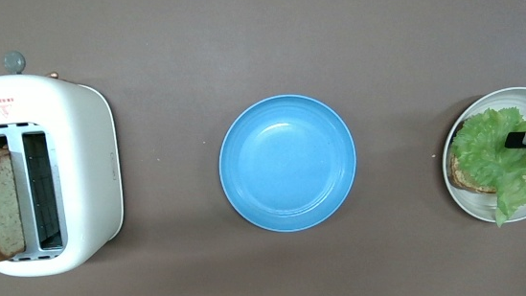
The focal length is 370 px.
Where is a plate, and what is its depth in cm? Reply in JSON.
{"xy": [288, 149], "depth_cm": 55.0}
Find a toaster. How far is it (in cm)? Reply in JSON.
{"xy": [54, 124], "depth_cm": 38.7}
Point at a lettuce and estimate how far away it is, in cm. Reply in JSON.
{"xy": [494, 166], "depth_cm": 52.5}
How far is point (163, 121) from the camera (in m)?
0.546
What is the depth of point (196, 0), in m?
0.518
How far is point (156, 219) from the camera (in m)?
0.571
